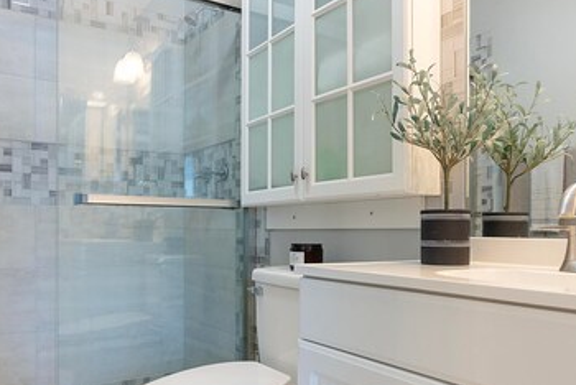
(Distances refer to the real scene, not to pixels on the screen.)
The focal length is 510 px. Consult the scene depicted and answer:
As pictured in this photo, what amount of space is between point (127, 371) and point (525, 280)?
169 centimetres

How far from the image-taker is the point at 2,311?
2361mm

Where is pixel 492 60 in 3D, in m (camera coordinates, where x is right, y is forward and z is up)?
(0.54, 1.36, 0.35)

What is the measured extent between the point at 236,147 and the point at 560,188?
1.41 metres

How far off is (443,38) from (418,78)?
0.70 ft

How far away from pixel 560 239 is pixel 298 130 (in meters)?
0.94

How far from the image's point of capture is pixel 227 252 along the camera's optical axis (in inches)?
89.5

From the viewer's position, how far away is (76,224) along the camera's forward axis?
199 cm

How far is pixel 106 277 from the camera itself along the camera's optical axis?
2.05 metres

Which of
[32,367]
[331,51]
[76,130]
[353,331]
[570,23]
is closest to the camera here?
[353,331]

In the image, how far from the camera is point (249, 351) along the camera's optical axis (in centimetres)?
222

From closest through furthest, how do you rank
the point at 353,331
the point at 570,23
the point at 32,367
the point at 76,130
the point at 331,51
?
the point at 353,331 → the point at 570,23 → the point at 331,51 → the point at 76,130 → the point at 32,367

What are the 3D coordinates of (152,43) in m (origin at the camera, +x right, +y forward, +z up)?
(-0.57, 2.24, 0.62)

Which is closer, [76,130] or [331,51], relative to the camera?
[331,51]

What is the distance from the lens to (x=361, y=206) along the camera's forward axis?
1680mm

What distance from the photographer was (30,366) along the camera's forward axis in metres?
2.38

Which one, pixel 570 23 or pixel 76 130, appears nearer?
pixel 570 23

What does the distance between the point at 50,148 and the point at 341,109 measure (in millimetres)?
1569

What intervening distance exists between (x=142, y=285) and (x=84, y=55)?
0.95 metres

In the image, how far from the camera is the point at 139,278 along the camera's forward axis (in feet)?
7.02

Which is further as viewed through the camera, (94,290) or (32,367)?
(32,367)

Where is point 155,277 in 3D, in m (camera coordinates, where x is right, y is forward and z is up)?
(-0.56, 2.19, -0.37)

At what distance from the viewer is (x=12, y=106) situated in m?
2.47
